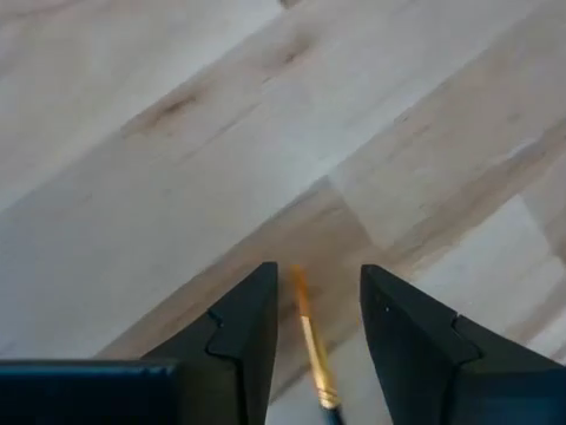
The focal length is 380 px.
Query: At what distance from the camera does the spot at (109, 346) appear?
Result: Roughly 10.2 centimeters
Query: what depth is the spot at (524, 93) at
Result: Roughly 12.3 centimeters
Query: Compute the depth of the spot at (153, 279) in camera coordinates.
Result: Roughly 10.4 centimeters
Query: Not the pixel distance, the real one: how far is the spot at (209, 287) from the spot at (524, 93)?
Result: Roughly 11.7 centimeters
